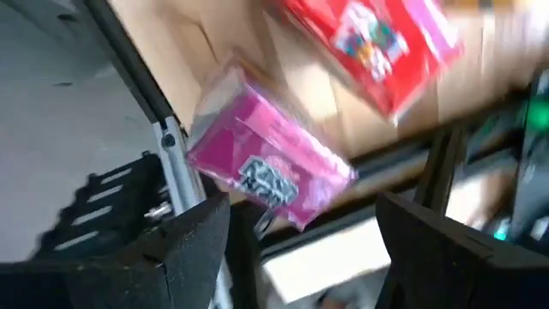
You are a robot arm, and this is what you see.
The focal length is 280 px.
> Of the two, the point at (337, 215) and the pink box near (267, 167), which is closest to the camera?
the pink box near (267, 167)
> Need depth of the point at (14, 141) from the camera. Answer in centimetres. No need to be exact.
85cm
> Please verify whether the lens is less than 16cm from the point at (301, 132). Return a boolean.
true
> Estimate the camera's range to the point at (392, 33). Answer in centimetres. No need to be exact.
10cm
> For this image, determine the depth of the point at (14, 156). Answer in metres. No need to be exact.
0.87m
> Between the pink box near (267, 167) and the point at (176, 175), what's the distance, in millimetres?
123mm
